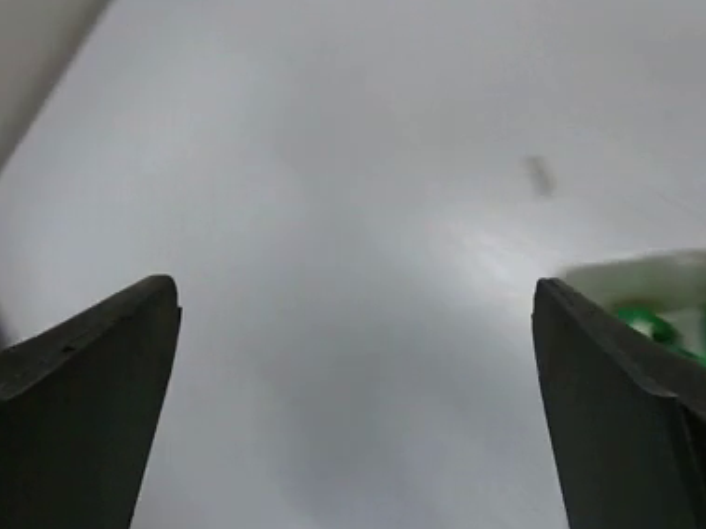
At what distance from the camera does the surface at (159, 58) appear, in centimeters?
roughly 70.9 centimeters
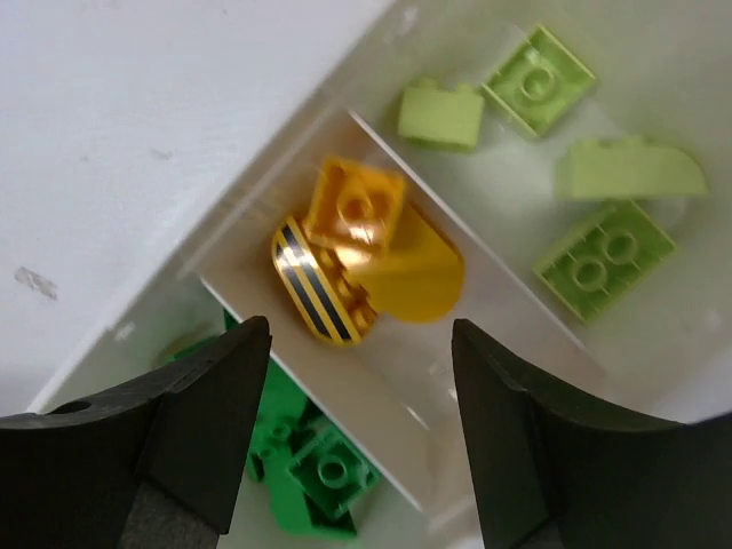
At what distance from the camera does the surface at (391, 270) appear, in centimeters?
roughly 18.8 centimeters
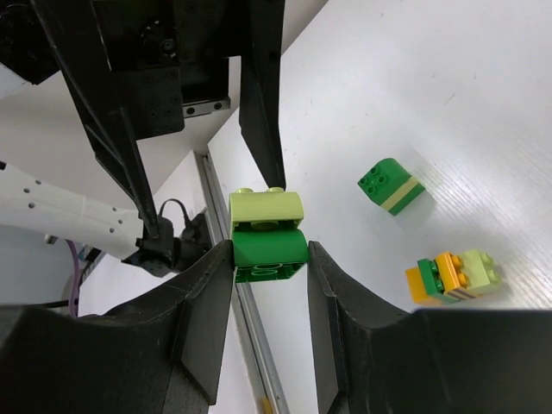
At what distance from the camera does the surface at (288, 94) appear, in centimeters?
roughly 63.0 centimeters
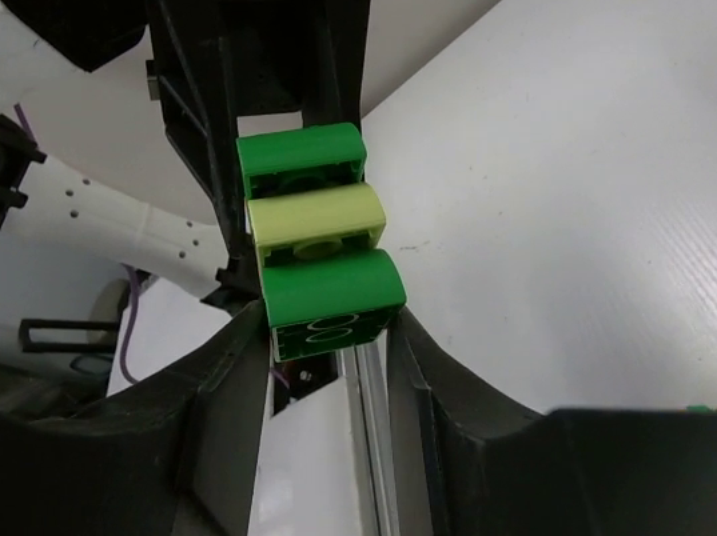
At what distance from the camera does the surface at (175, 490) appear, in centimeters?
roughly 6.9 centimeters
